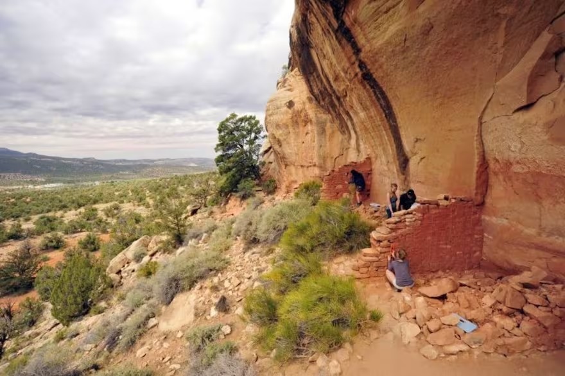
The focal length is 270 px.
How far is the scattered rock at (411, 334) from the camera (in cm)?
336.7
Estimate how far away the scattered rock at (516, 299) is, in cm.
325.2
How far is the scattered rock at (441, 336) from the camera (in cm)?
316.8
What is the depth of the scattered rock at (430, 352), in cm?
304.9
